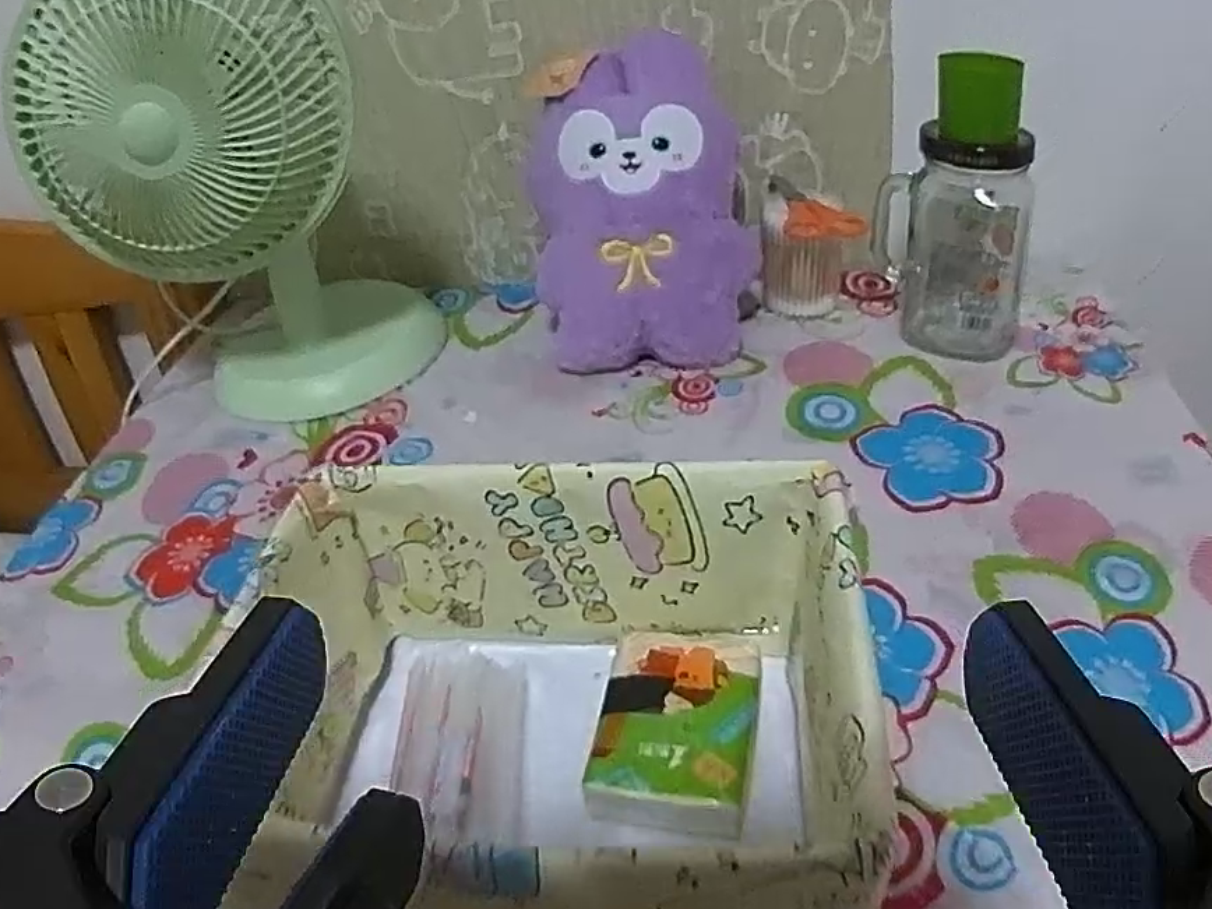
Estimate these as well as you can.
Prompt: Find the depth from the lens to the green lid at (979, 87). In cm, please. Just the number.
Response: 44

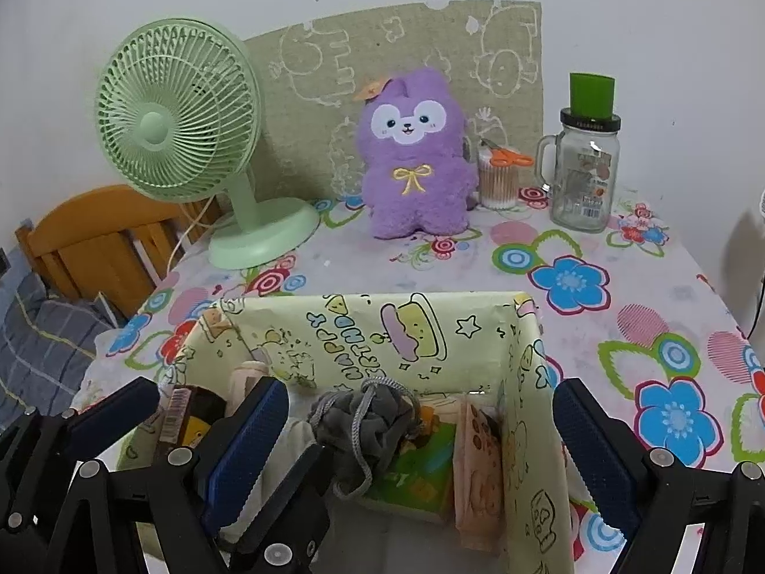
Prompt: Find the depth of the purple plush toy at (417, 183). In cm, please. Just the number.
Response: 39

